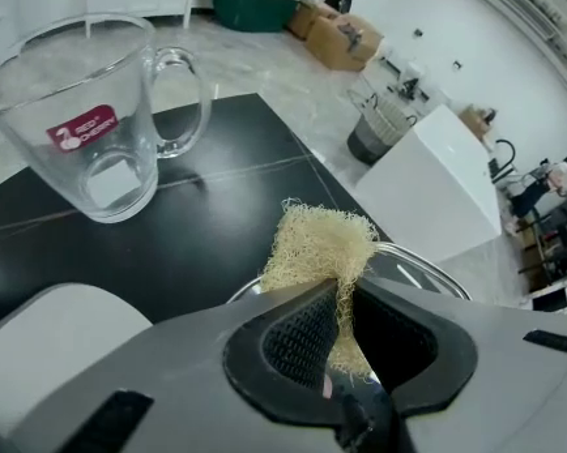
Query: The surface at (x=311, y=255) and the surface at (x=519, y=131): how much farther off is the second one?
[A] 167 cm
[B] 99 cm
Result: A
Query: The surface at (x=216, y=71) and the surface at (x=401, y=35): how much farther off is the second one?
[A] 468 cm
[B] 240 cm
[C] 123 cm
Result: C
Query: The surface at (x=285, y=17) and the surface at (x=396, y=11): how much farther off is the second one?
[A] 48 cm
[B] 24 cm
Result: A
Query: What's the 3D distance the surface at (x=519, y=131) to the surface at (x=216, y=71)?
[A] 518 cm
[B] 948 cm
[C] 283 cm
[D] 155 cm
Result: A
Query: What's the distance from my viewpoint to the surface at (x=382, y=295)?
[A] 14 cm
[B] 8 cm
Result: B
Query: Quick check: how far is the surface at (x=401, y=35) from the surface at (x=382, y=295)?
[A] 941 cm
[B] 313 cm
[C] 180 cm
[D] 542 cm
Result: D
